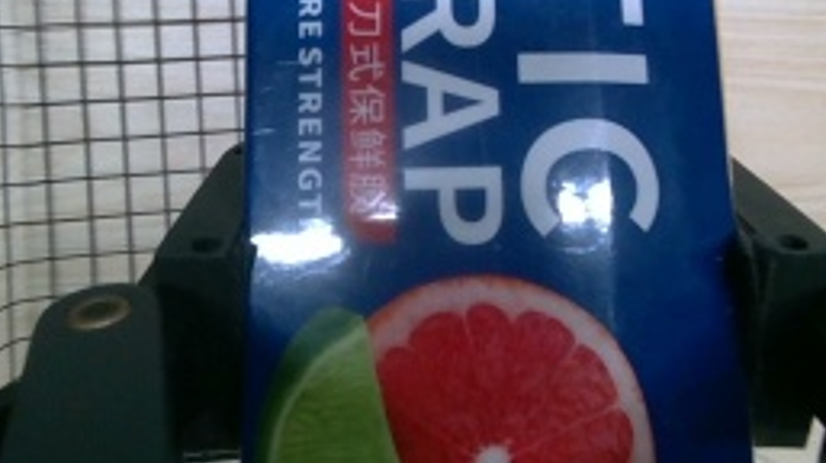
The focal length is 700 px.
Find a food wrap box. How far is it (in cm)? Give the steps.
Position in the image: (493, 377)
Edges: (249, 138), (721, 138)
Apparent span = 721 − 249 = 472 px
True span ≈ 5.4 cm
Distance from the camera = focal length × true span / apparent span = 700 × 5.4 / 472 = 8.0 cm
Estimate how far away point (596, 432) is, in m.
0.072
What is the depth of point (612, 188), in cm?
7.7
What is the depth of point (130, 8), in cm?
23.8
